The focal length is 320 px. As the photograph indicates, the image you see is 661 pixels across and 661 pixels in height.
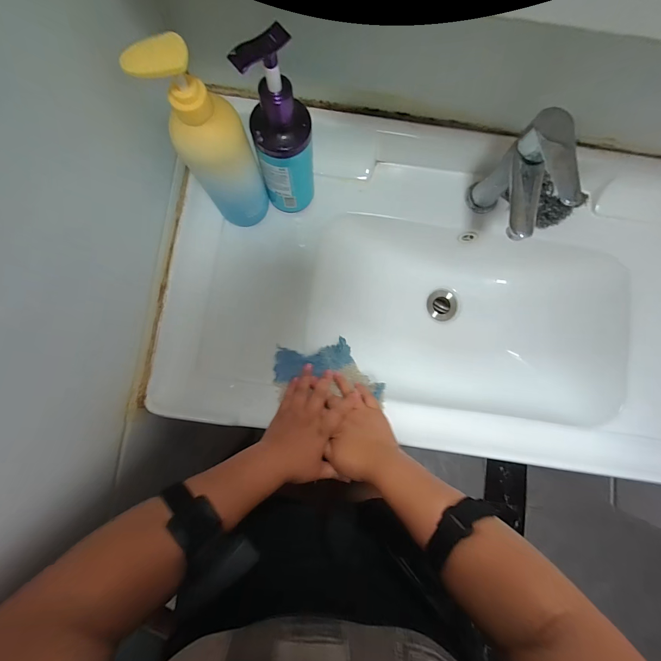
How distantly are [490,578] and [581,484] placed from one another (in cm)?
122.6

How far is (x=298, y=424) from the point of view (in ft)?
1.308

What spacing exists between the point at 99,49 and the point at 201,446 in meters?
0.548

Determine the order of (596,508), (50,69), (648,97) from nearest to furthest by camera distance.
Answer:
(50,69) < (648,97) < (596,508)

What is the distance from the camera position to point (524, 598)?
244 millimetres

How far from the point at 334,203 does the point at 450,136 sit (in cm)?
19.9

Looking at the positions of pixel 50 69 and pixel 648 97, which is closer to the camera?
pixel 50 69

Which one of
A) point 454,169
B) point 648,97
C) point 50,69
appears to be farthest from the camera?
point 454,169

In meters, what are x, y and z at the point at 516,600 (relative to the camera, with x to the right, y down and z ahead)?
(0.145, 0.211, 0.246)

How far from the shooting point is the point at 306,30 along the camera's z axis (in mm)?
402

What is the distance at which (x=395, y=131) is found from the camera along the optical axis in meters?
0.475

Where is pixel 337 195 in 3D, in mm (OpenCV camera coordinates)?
(11, -219, 513)

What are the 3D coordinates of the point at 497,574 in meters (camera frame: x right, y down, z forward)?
(0.140, 0.203, 0.263)

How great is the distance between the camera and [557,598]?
0.235 metres

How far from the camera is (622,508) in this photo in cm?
67.2

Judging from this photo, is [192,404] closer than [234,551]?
No

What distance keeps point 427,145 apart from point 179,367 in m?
0.499

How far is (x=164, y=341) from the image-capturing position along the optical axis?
17.08 inches

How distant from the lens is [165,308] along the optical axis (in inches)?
17.23

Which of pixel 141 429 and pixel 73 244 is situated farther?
pixel 141 429

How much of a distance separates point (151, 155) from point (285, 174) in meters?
0.171

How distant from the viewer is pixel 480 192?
0.476m

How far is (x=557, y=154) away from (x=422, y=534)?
0.423 m
